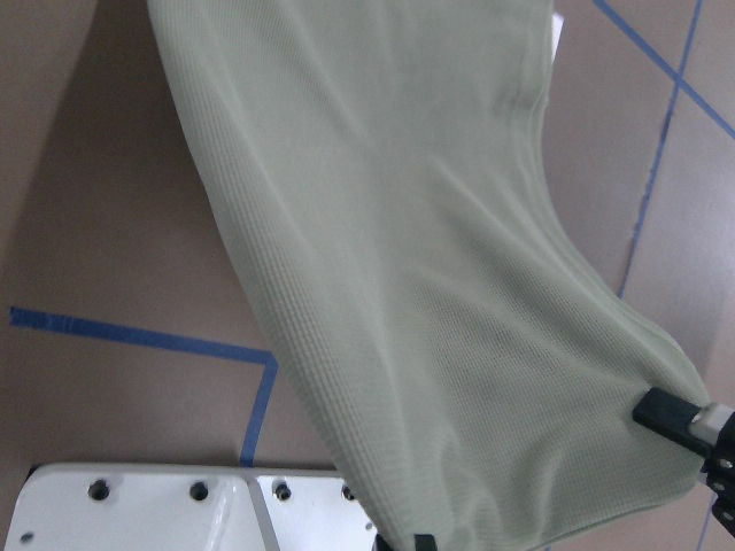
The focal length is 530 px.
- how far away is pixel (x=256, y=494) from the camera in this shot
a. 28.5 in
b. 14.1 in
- b.
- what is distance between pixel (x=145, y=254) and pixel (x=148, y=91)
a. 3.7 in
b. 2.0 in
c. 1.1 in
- a.
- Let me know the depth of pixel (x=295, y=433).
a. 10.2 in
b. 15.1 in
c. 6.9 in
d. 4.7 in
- b.
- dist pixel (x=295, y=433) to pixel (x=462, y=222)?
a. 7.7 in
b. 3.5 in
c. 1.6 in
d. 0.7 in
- a.
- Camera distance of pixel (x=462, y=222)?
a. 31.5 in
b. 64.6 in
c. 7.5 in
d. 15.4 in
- d.
